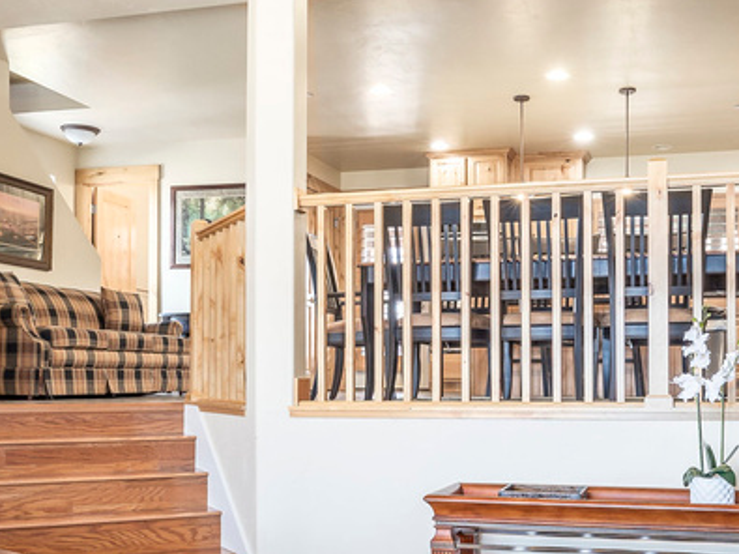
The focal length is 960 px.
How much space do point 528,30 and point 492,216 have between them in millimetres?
2688

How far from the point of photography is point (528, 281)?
379 centimetres

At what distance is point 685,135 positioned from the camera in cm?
852

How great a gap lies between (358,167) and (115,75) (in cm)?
338

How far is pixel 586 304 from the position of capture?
374 centimetres

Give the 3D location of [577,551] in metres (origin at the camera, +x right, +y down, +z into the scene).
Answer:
(0.72, 0.95, 3.21)

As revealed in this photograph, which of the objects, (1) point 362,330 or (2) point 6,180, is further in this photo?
(2) point 6,180

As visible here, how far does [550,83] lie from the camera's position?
7.15 metres

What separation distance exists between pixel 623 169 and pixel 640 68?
258cm

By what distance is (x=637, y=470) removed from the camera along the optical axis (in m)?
3.52

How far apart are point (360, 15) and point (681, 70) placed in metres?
2.37

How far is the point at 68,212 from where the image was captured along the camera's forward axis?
289 inches

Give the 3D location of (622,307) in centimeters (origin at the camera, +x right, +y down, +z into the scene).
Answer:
(101, 13, 377)

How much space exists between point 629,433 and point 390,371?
5.19 ft

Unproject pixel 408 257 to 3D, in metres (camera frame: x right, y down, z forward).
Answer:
(0.17, -0.07, 3.94)

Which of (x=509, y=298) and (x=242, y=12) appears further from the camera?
(x=242, y=12)

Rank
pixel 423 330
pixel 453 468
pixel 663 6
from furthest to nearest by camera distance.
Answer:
pixel 663 6
pixel 423 330
pixel 453 468

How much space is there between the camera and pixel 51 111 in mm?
8277

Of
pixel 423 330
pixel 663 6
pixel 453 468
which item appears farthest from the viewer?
pixel 663 6

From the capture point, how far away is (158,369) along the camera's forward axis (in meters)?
6.34

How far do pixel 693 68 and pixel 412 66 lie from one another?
6.40 feet

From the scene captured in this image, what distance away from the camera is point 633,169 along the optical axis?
30.5 feet
